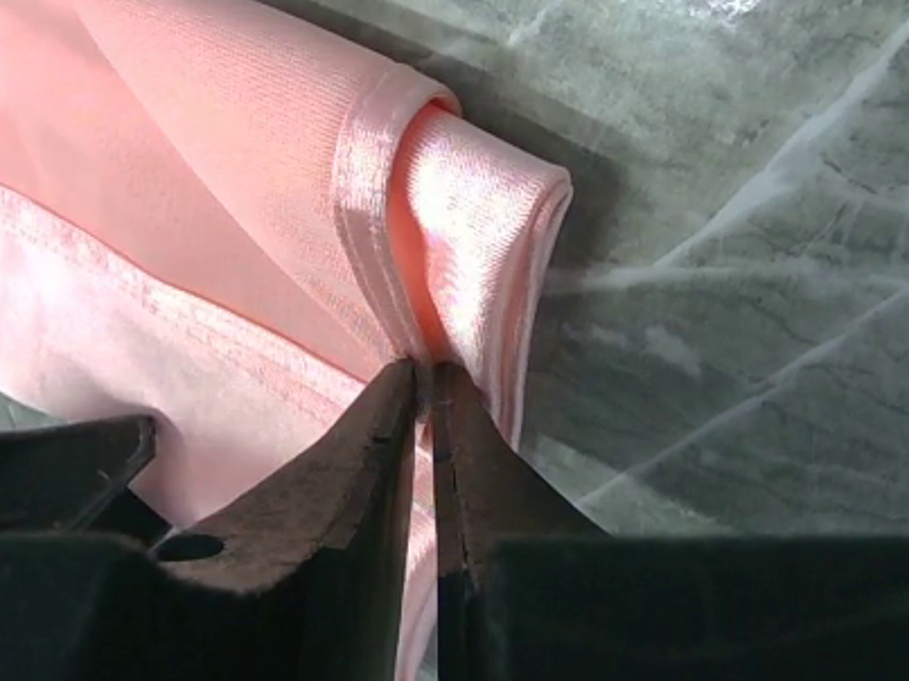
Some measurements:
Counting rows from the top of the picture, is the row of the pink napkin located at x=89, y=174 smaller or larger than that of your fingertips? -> Smaller.
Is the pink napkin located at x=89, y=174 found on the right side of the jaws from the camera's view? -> Nope.
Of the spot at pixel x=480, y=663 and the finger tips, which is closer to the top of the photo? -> The finger tips.
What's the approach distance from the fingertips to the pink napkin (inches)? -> Around 2.0 in.
